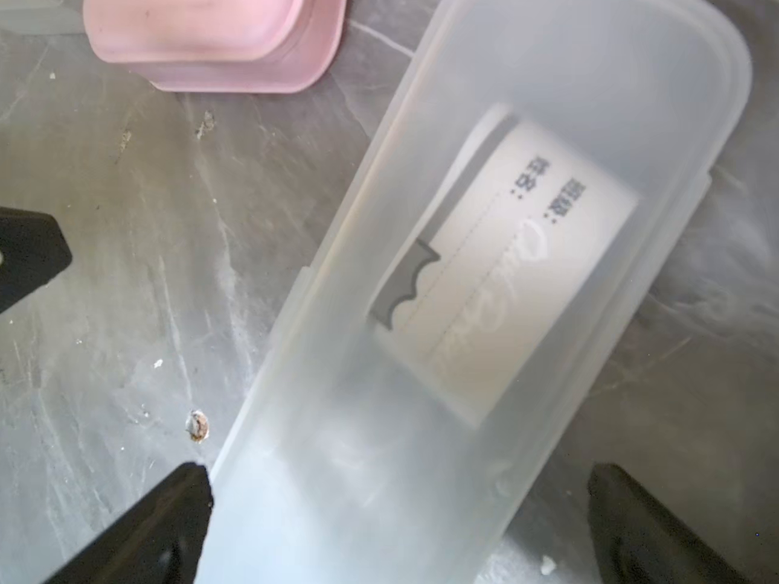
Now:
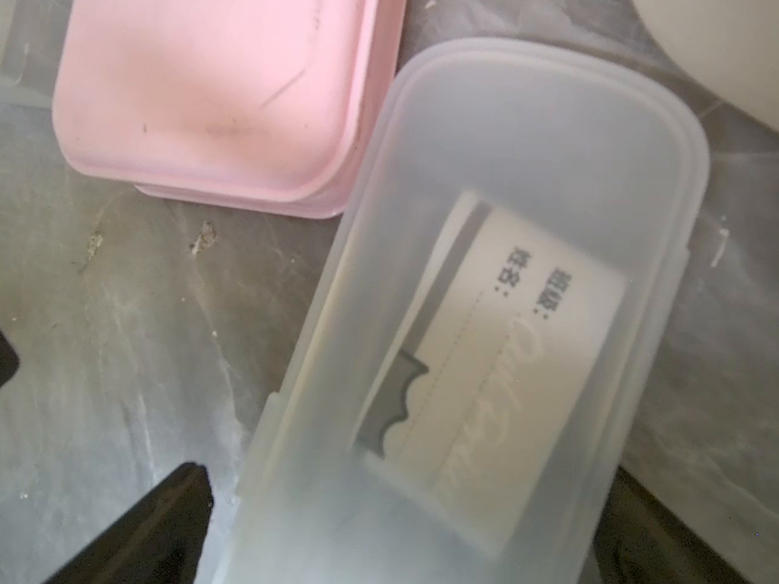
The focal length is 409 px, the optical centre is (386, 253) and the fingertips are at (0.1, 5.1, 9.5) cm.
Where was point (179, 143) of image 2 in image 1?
[170, 21]
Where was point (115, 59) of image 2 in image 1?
out of view
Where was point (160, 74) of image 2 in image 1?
out of view
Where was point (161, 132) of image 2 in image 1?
[158, 14]
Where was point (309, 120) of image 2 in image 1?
out of view
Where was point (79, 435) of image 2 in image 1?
[116, 292]
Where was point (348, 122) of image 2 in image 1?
out of view
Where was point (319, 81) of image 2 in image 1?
out of view
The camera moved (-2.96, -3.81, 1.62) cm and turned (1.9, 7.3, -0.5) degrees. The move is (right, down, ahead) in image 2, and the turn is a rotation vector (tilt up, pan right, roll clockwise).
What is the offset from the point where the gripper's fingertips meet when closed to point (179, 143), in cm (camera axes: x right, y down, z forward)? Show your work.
Same point in image 1: (170, 21)
Lens distortion: small, but non-square pixels can throw off triangulation
Depth ≈ 10.4 cm
Right of the camera ≈ -5.3 cm
Down from the camera ≈ -2.6 cm
Offset = (right, down, depth) - fingertips = (-5.3, -2.6, 10.4) - (0.1, 5.1, 9.5) = (-5.4, -7.7, 0.9) cm
Between the fingers? no
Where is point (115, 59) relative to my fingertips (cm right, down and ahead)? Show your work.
Same point in image 1: out of view, so can't triangulate
Depth ≈ 11.0 cm
Right of the camera ≈ -7.3 cm
Down from the camera ≈ -4.9 cm
Offset = (right, down, depth) - fingertips = (-7.3, -4.9, 11.0) - (0.1, 5.1, 9.5) = (-7.4, -10.0, 1.5) cm
Between the fingers? no
